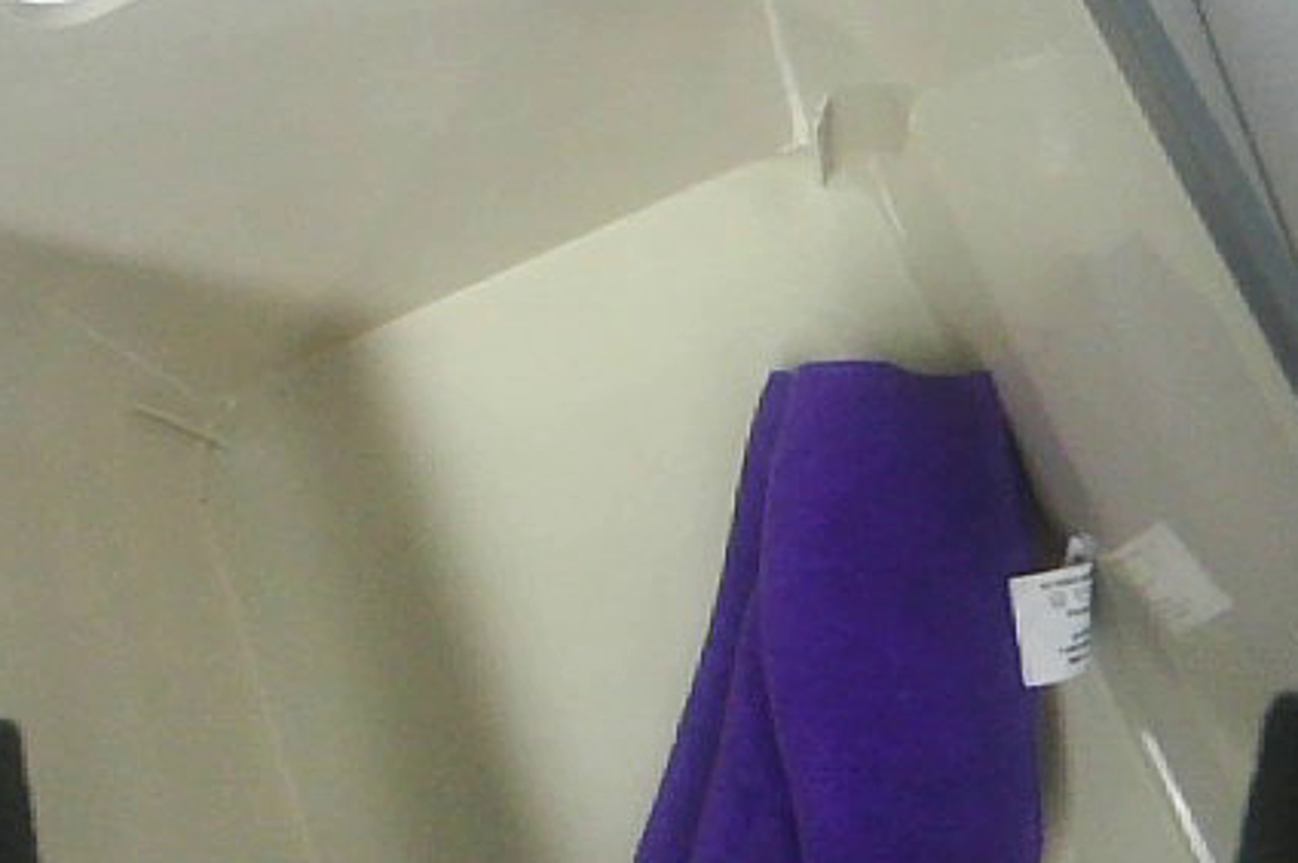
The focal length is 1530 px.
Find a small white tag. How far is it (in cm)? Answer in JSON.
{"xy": [1054, 622], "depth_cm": 35.6}
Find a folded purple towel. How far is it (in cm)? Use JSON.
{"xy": [858, 735], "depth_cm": 34.6}
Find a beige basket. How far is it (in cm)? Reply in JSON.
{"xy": [264, 200], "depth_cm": 35.7}
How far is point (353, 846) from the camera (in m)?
0.409
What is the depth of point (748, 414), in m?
0.421
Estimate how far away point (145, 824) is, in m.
0.340
